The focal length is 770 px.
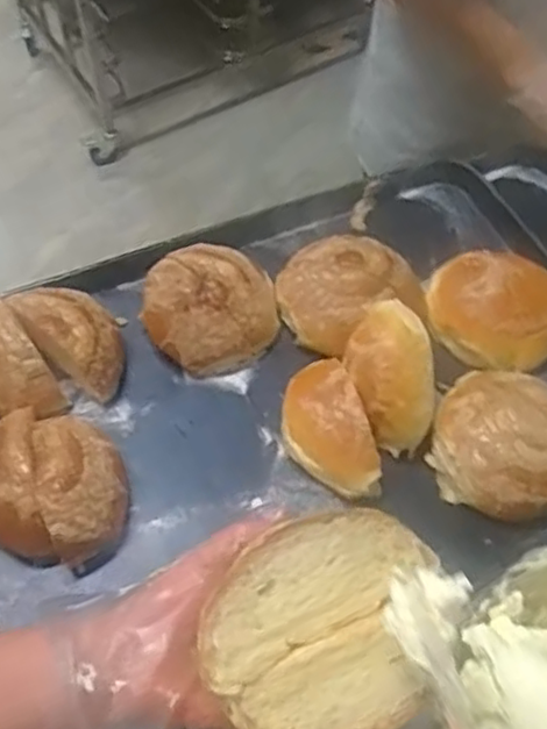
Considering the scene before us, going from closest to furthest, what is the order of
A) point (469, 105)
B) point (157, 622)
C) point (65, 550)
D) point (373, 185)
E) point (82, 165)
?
point (157, 622) → point (65, 550) → point (373, 185) → point (469, 105) → point (82, 165)

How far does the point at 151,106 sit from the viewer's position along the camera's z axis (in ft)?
6.546

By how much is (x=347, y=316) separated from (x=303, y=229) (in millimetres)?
154

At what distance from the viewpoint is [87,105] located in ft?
6.708

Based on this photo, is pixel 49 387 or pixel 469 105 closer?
pixel 49 387

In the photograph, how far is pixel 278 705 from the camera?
1.277ft

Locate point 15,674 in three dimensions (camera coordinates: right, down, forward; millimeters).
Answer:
(-129, 155, 386)

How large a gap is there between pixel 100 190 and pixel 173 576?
1.697 meters

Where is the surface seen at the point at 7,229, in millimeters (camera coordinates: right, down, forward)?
(-677, -345, 1914)

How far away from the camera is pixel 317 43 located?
207.4cm

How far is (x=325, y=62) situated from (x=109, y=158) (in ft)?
2.121

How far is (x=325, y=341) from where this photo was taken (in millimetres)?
703

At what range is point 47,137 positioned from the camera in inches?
81.19

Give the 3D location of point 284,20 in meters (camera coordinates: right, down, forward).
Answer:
(0.028, -0.914, 2.006)

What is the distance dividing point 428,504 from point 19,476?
0.333 m

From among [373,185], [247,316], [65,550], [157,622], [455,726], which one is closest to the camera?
[455,726]

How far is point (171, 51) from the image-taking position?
191.7cm

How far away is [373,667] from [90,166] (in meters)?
1.852

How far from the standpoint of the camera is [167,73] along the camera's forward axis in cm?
195.2

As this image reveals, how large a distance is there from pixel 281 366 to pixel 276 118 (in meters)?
1.564

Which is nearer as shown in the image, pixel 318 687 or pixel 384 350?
pixel 318 687

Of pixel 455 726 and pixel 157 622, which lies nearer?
pixel 455 726

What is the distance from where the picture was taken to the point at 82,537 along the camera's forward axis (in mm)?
583
